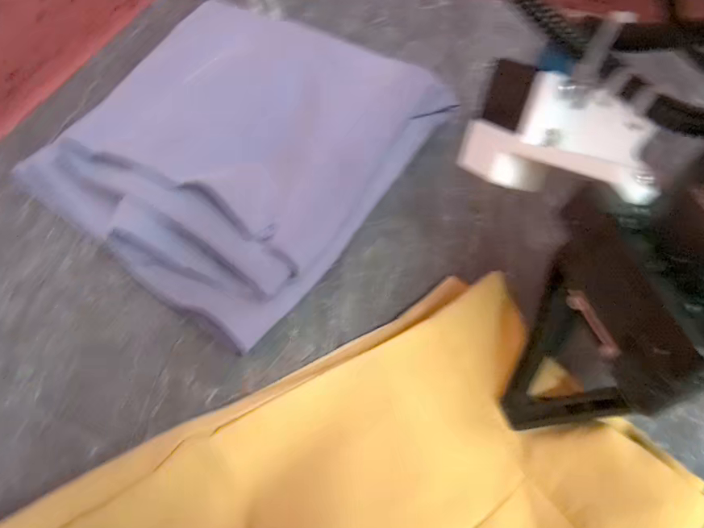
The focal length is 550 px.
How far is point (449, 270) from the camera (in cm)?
31.5
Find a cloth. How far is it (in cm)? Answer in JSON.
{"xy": [241, 151], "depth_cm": 32.5}
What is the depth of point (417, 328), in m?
0.277
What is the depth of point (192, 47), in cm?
38.4
